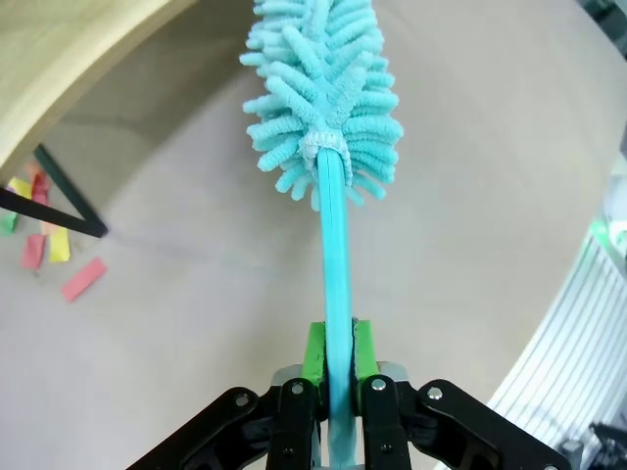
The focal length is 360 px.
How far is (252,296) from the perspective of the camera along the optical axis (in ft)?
0.965

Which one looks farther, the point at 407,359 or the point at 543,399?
the point at 543,399

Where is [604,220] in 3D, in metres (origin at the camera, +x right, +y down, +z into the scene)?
(0.555, -0.039, 0.523)

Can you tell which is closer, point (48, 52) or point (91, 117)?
point (48, 52)

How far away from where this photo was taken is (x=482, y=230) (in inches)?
13.08

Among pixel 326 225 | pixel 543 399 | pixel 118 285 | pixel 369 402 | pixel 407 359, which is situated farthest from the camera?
pixel 543 399

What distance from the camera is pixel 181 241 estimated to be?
29.1cm

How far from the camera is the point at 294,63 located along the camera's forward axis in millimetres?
144

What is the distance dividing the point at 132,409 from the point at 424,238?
1.028 feet

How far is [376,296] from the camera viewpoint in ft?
1.014

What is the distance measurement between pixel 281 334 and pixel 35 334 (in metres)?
0.244

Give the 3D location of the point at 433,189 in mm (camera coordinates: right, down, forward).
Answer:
(113, -50, 329)

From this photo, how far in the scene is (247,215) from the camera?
11.86 inches

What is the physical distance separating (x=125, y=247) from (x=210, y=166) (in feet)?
0.342

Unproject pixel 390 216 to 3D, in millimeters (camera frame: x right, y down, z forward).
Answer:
(67, -22, 319)

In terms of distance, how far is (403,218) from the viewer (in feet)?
1.052

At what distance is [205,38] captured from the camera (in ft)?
1.038

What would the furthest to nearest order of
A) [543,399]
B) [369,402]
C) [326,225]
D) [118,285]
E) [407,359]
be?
[543,399] → [407,359] → [118,285] → [326,225] → [369,402]

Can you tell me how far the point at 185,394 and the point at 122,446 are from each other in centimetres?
9.2

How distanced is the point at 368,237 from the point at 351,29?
19.7 centimetres

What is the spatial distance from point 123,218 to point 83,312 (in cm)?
9.5

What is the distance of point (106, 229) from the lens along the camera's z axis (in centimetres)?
28.2

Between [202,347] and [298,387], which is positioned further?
[202,347]
